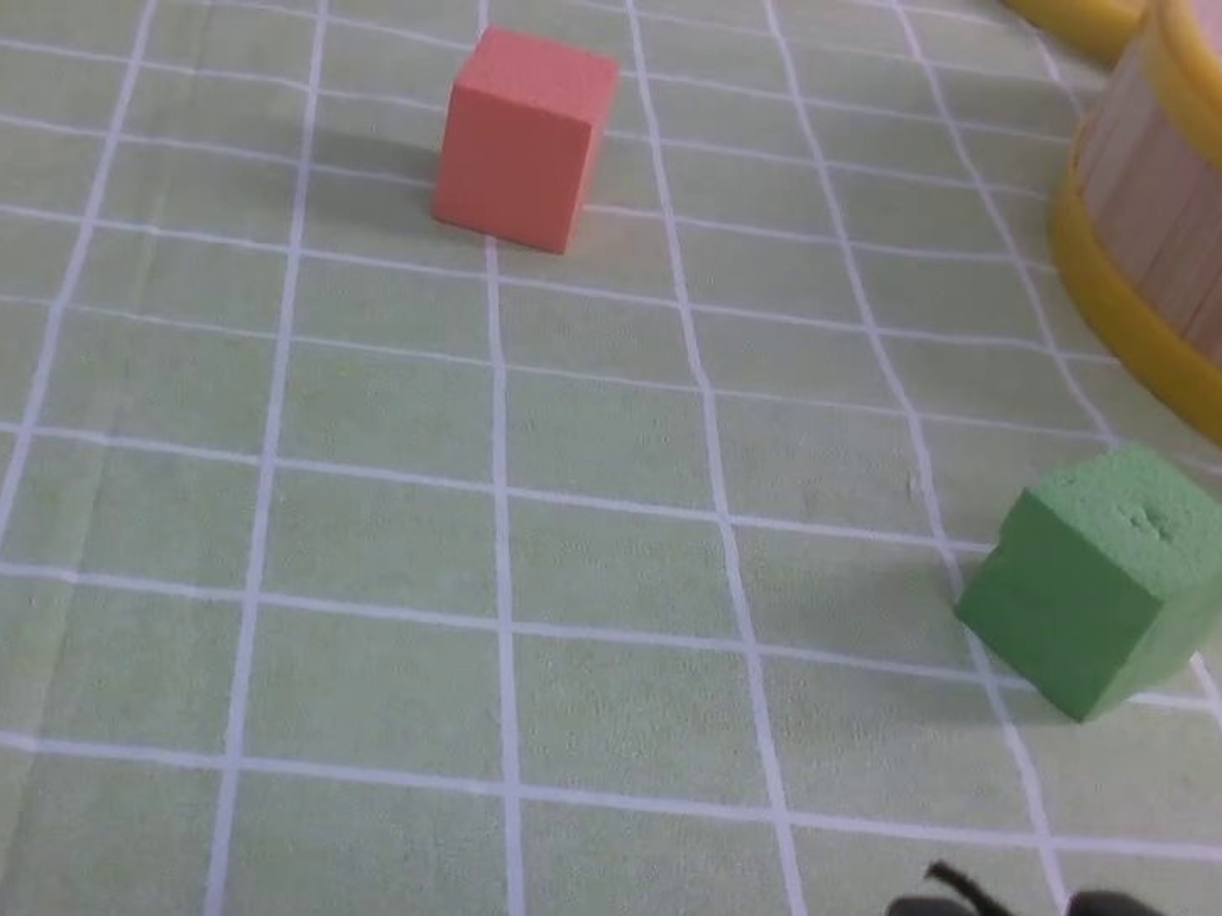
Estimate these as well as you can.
Input: Width of the green cube near (1112, 577) please.
[a] 2.4 centimetres
[b] 4.6 centimetres
Output: b
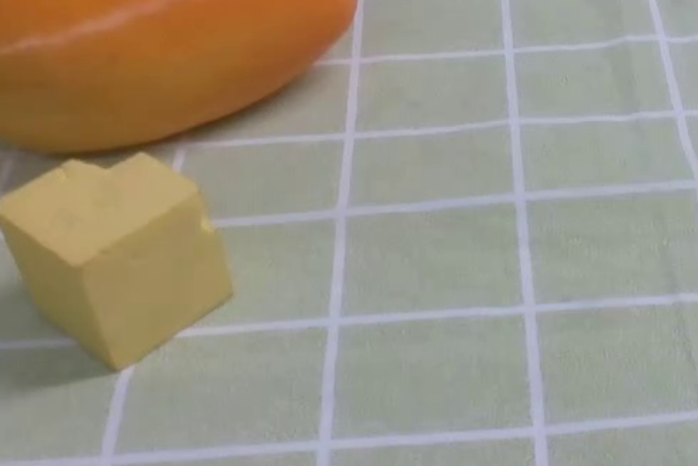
Input: Width of the yellow cube near (113, 238) please.
[a] 8.0 centimetres
[b] 3.1 centimetres
[c] 5.0 centimetres
Output: c
